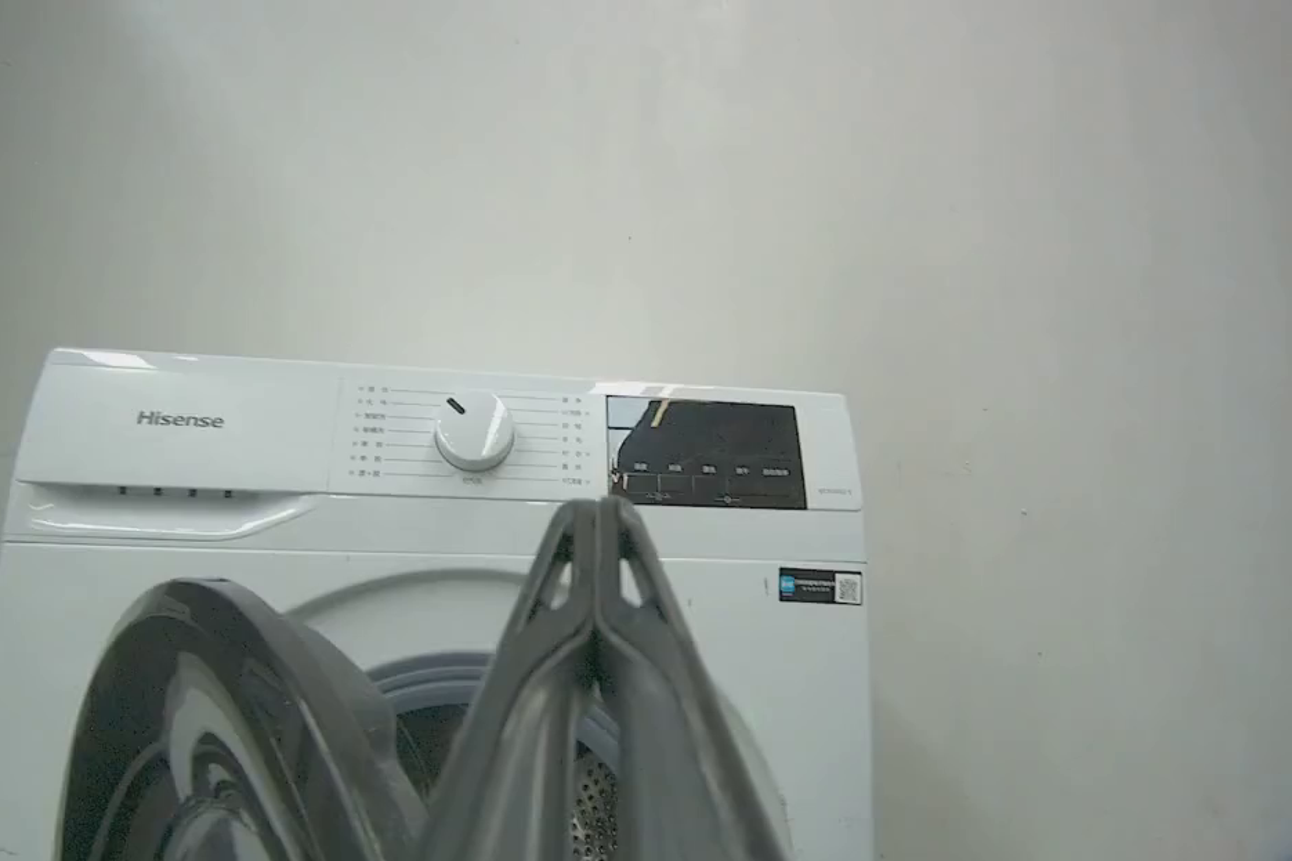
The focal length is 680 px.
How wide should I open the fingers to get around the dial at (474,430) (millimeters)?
57 millimeters.
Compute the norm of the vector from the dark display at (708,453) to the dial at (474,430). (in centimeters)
17.5 centimeters.
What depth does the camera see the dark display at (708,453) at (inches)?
20.2 inches.
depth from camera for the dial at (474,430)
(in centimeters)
48.7 centimeters.
